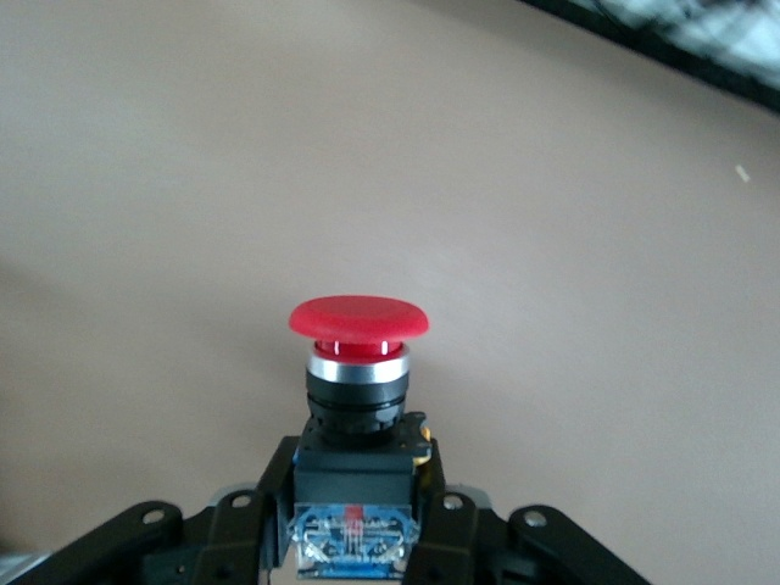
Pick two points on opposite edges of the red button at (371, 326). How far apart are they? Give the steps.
Real span ≈ 3.9 cm
Endpoints: (293, 329), (428, 325)
Span in pixels = sqrt((428 - 293)^2 + (329 - 325)^2) = 135 px
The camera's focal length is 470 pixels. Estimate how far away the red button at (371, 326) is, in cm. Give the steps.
Distance = focal length * real span / span in pixels = 470 * 3.9 / 135 = 13.6 cm
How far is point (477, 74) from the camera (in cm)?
40.2
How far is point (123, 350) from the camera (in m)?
0.401
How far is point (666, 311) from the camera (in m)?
0.391
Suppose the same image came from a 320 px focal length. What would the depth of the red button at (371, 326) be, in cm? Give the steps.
Distance = focal length * real span / span in pixels = 320 * 3.9 / 135 = 9.2 cm
